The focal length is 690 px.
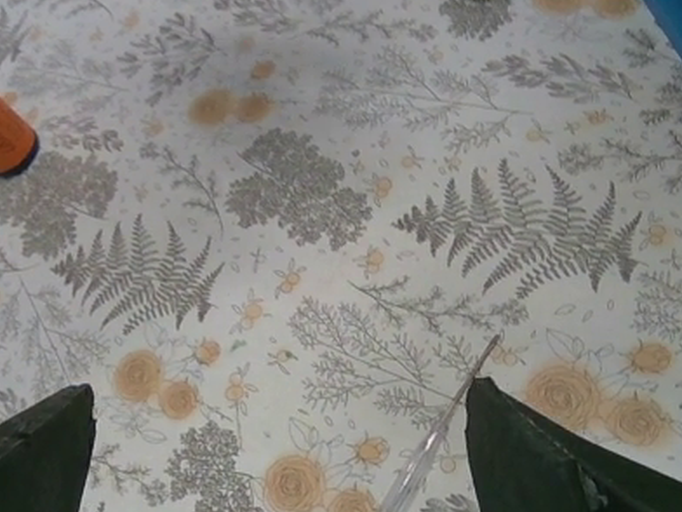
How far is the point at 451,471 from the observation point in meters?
0.405

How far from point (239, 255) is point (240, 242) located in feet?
0.033

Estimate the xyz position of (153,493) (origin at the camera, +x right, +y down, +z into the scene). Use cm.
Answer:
(-12.6, 16.0, 44.2)

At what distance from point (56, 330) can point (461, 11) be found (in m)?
0.407

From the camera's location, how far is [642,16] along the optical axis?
0.516 m

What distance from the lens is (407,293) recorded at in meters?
0.463

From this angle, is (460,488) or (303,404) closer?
(460,488)

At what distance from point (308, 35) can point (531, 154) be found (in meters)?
0.222

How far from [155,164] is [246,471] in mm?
274

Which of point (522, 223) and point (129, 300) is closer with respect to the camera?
point (522, 223)

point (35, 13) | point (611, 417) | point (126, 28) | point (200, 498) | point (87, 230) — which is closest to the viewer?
point (611, 417)

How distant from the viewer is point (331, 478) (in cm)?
41.9

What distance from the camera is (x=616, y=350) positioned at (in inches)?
16.28

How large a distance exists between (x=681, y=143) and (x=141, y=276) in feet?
1.277

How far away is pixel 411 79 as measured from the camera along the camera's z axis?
54.4 cm

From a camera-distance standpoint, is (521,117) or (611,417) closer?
(611,417)

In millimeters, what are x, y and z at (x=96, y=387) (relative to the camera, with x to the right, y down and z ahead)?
(-182, 98, 491)

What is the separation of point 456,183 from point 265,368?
0.608 feet

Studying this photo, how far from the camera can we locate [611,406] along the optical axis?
1.312ft

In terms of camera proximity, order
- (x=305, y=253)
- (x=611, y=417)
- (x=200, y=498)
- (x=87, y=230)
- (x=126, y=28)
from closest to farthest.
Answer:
(x=611, y=417) < (x=200, y=498) < (x=305, y=253) < (x=87, y=230) < (x=126, y=28)

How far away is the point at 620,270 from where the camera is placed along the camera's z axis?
43.5 cm

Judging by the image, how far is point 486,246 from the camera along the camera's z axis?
18.30 inches

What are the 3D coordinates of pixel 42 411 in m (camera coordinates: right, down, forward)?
(-0.054, 0.028, 0.117)
